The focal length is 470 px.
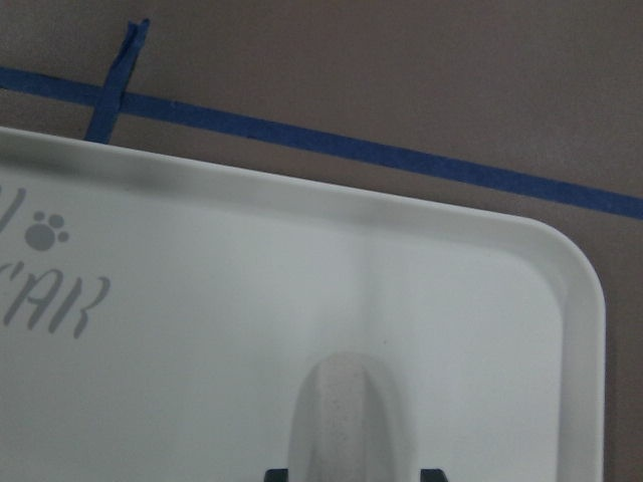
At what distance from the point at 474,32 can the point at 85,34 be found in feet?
0.568

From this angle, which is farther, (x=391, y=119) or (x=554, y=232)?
(x=391, y=119)

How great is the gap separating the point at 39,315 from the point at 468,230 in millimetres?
165

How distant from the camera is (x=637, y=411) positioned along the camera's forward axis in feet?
0.584

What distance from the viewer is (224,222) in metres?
0.185

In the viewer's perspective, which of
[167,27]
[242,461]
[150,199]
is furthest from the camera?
[167,27]

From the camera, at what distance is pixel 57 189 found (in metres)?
0.183

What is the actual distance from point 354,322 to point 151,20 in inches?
6.21

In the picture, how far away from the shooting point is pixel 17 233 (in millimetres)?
178

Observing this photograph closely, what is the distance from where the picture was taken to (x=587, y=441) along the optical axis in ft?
0.547

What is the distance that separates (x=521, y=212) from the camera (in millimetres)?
195

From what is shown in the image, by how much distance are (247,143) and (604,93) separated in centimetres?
16.2

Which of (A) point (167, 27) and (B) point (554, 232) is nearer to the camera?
(B) point (554, 232)

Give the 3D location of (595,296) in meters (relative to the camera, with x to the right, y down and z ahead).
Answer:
(0.102, 0.020, 0.173)

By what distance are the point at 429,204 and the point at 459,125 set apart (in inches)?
1.86

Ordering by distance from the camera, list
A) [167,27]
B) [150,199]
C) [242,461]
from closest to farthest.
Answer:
[242,461], [150,199], [167,27]

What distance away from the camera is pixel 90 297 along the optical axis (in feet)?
0.572

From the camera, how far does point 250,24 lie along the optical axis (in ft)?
0.683

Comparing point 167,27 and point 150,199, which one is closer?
point 150,199

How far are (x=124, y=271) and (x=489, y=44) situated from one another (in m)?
0.186

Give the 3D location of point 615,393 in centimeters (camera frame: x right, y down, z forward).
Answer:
(11.3, 5.8, 17.9)

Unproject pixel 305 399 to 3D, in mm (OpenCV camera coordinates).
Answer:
(-6, 57, 171)

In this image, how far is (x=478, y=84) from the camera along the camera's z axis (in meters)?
0.208
